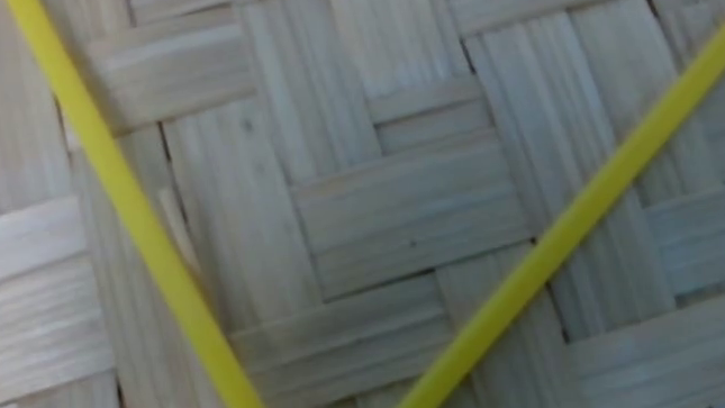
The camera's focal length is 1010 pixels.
How far into the scene is the spot at 198,200, counting from the camera? Reply in plain English.
That's 13.0 cm.
I want to know how far the spot at 485,395 is from the camera. Reply in plain English.
Looks like 12.6 cm.
How far into the scene is the spot at 329,195, counting from the camera? Reply in plain English.
Maybe 13.1 cm.
